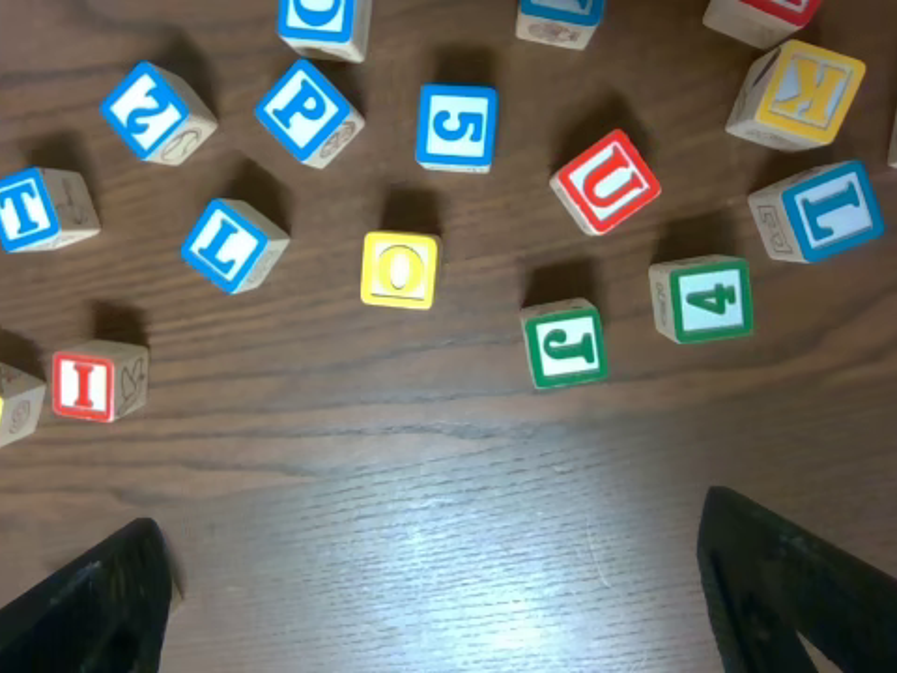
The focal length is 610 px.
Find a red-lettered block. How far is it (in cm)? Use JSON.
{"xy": [604, 186], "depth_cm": 23.5}
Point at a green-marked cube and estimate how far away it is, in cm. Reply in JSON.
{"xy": [701, 286], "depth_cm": 23.7}
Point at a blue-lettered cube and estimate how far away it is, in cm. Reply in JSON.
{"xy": [36, 202], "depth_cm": 26.3}
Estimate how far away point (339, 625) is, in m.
0.316
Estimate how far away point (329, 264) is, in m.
0.284
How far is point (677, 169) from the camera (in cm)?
25.9
